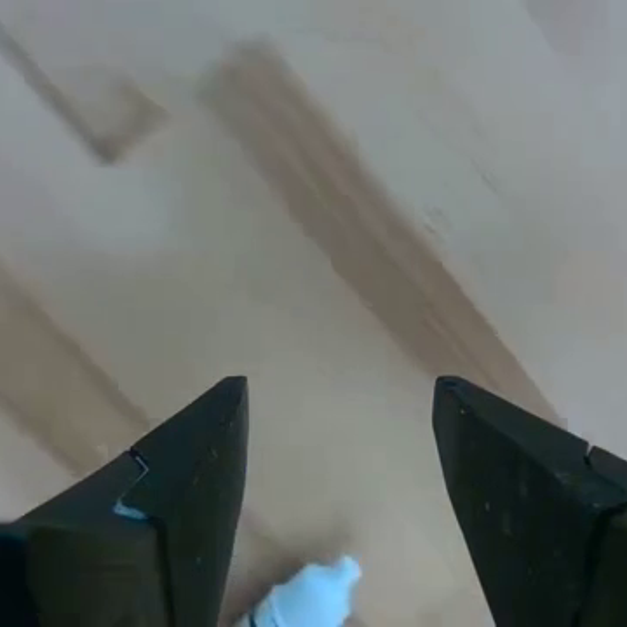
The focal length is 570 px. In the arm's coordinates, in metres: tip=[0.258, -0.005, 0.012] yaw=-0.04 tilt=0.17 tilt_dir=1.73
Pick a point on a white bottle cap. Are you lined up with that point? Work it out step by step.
White bottle cap: at (303, 598)
Where the gripper would land: (349, 372)
Gap right in the image ≈ -0.010 m
Gap up in the image ≈ -0.051 m
Image right, in the arm's axes = (cos(yaw), sin(yaw)) = (cos(-0.04), sin(-0.04)) = (0.999, -0.040)
Image up, in the arm's axes = (-sin(yaw), cos(yaw)) = (0.040, 0.999)
Move = gap right · image right + gap up · image up = -0.010 · (0.999, -0.040) + (-0.051) · (0.040, 0.999) = (-0.012, -0.051) m
Goal = tip + move = (0.258, -0.005) + (-0.012, -0.051) = (0.246, -0.056) m
Length of the move = √((-0.012)² + (-0.051)²) = 0.052 m
Lined up (within 0.02 m)? 0.052 ≥ 0.02, so no
